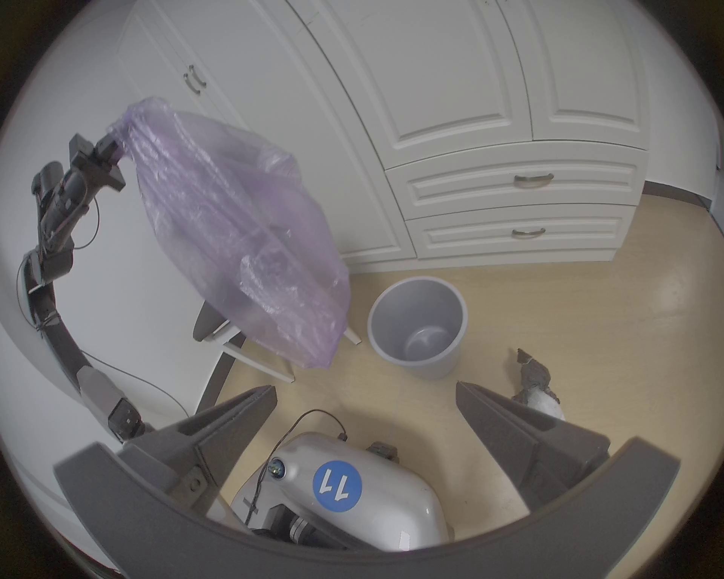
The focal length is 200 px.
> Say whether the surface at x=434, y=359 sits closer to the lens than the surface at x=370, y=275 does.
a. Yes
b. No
a. Yes
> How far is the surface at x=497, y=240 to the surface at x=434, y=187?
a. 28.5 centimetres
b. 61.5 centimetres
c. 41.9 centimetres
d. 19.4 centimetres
a. 28.5 centimetres
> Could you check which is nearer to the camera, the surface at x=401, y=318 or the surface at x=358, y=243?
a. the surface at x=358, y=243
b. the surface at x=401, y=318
b. the surface at x=401, y=318
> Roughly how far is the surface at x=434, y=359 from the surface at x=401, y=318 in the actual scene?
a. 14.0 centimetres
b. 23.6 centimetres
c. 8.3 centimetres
b. 23.6 centimetres
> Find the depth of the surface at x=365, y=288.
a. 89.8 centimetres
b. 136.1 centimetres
a. 89.8 centimetres
